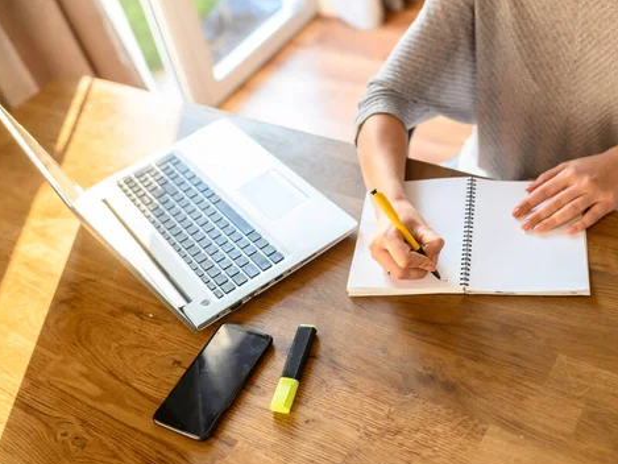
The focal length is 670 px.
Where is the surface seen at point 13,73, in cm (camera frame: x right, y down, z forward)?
(-78, -42, 182)

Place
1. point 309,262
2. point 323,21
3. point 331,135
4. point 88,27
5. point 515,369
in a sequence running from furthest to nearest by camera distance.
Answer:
point 323,21 → point 331,135 → point 88,27 → point 309,262 → point 515,369

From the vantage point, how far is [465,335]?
81cm

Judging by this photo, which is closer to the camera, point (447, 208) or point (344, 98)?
point (447, 208)

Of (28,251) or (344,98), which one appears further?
(344,98)

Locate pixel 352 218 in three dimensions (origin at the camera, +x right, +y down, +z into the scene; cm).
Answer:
(6, -2, 97)

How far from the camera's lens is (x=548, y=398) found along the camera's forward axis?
28.7 inches

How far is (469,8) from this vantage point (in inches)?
42.3

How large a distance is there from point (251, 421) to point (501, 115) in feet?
2.32

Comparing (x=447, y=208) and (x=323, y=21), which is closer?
(x=447, y=208)

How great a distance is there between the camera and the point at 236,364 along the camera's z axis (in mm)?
836

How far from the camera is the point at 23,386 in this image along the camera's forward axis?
907 mm

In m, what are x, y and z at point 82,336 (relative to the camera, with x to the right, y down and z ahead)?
(-0.31, 0.15, 0.95)

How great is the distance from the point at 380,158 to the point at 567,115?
0.36 meters

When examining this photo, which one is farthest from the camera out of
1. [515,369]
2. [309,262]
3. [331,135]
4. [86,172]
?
[331,135]

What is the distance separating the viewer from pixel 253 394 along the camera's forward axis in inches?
32.0

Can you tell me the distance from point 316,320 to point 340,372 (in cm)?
9

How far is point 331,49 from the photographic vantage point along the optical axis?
2.80 meters

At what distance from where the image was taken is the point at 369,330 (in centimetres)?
84

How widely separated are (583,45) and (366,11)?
185 centimetres

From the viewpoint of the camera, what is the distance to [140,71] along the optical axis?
2.33 metres

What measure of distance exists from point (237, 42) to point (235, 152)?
6.00 feet

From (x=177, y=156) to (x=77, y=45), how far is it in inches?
37.3
